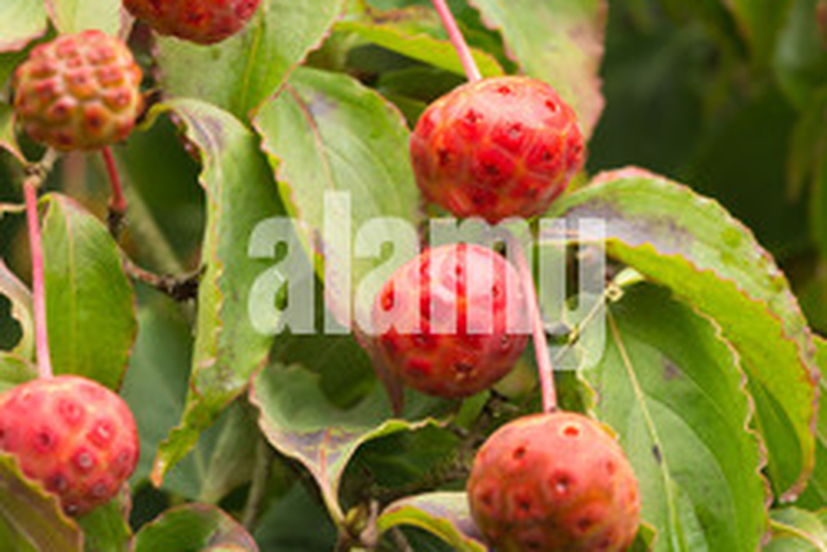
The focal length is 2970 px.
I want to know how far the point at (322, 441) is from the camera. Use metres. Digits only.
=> 0.399
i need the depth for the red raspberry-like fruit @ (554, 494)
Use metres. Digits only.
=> 0.359
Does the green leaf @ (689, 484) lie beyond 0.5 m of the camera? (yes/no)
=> No
